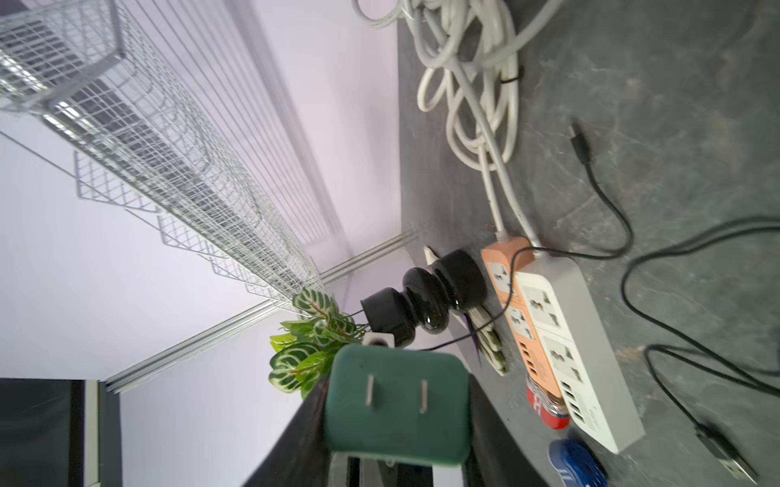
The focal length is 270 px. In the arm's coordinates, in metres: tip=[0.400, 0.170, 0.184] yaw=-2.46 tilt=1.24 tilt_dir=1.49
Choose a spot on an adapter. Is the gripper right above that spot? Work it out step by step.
Adapter: at (397, 401)
Spot straight below the gripper: (740, 187)
Offset right in the image ≈ 0.001 m
Offset up in the image ≈ 0.021 m (measured parallel to the ground, though from here the point appears below the landing spot)
Image right, in the arm's axes = (cos(yaw), sin(yaw)) = (cos(-2.46), sin(-2.46)) = (-0.777, -0.630)
Image up, in the arm's axes = (-sin(yaw), cos(yaw)) = (0.630, -0.777)
Move = offset right × image right + offset up × image up = 0.001 × (-0.777, -0.630) + 0.021 × (0.630, -0.777) = (0.012, -0.017) m
Goal = tip + move = (0.400, 0.170) + (0.012, -0.017) = (0.412, 0.153) m
Distance to move = √(0.012² + (-0.017)²) = 0.021 m
Lined up (within 0.02 m)? 0.021 ≥ 0.02, so no
